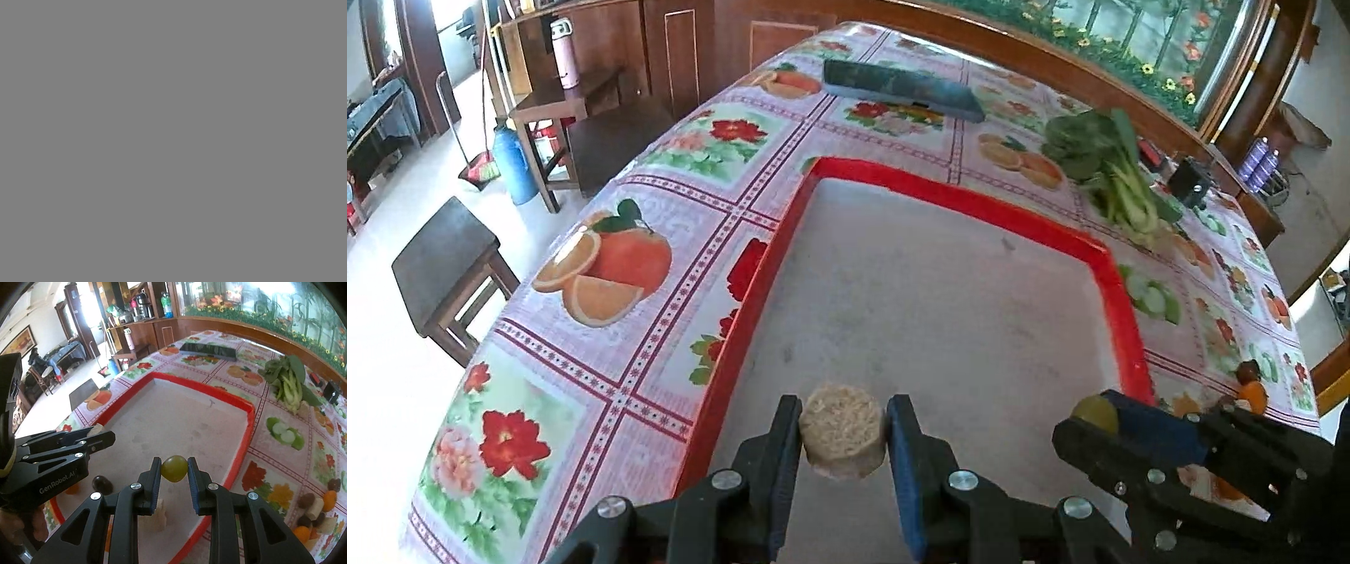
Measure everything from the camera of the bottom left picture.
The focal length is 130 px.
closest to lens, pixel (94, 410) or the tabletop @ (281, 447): the tabletop @ (281, 447)
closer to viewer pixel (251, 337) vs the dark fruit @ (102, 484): the dark fruit @ (102, 484)
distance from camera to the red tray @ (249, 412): 17 cm
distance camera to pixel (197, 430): 19 cm
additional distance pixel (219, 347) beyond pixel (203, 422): 14 cm
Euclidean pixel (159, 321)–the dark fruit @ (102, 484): 142 cm
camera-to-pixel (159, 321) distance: 101 cm
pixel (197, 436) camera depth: 18 cm
